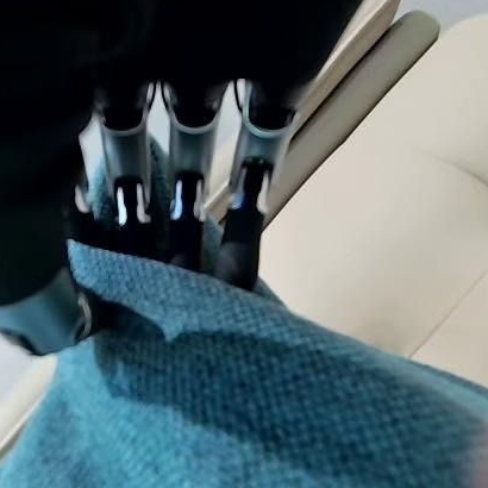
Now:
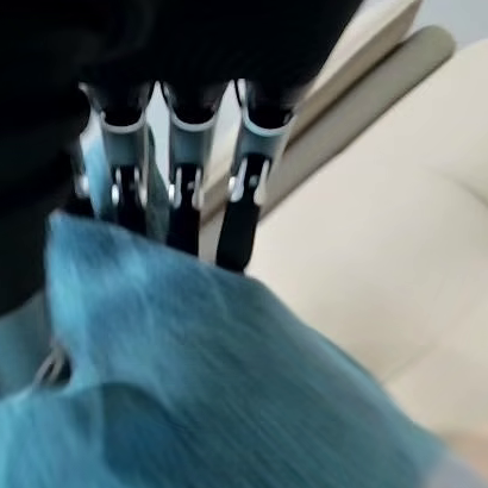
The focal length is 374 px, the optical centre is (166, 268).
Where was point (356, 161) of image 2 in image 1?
[356, 151]
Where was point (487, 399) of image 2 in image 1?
out of view
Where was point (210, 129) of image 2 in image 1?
on the gripper
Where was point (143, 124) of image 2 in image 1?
on the gripper
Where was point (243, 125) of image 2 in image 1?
on the gripper
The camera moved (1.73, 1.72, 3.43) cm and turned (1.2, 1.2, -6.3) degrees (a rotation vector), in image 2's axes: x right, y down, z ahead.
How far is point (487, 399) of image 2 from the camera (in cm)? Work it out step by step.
Same point in image 1: out of view, so can't triangulate
Estimated depth ≈ 27.7 cm
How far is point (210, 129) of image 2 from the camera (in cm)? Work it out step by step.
Same point in image 1: it moves with the camera, so can't triangulate
Estimated depth ≈ 13.2 cm
